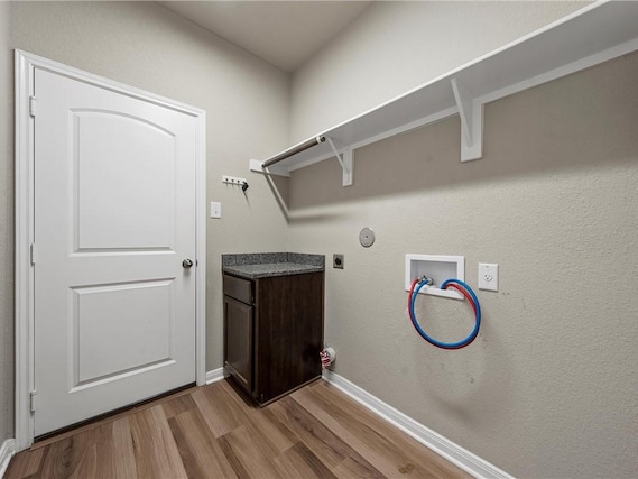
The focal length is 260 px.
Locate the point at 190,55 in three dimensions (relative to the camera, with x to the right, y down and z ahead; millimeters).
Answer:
(-903, -1291, 1818)

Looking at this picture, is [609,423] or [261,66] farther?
[261,66]

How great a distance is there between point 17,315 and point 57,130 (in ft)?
3.14

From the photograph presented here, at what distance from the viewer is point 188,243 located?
181 centimetres

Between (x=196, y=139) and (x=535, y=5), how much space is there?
1.92m

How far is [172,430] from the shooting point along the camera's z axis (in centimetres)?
142

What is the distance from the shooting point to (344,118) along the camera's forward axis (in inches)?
71.7

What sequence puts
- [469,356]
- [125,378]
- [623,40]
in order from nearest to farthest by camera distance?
[623,40] < [469,356] < [125,378]

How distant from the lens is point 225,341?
1.94m

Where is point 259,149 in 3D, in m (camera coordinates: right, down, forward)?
(-0.49, -0.75, 2.15)

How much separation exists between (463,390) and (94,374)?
77.8 inches

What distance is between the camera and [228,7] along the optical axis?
169cm

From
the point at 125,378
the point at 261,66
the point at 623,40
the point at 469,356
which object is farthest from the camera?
the point at 261,66

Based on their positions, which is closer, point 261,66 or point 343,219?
point 343,219

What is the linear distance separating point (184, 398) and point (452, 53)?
253 centimetres

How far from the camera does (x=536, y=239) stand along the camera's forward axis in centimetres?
100

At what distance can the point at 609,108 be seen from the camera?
2.82 feet

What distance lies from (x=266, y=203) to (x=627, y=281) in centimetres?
204

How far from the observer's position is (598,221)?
2.88 ft

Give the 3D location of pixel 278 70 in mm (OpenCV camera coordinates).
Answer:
(-355, -1502, 2283)

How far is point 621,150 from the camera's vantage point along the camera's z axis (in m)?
0.84

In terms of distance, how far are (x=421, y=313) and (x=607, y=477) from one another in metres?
0.78

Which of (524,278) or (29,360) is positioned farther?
(29,360)
